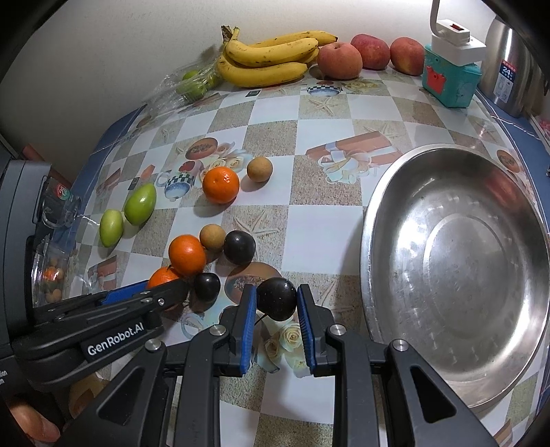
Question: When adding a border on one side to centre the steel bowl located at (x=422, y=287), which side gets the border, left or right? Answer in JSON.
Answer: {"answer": "right"}

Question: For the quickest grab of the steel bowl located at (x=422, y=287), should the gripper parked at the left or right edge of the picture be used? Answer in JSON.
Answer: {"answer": "right"}

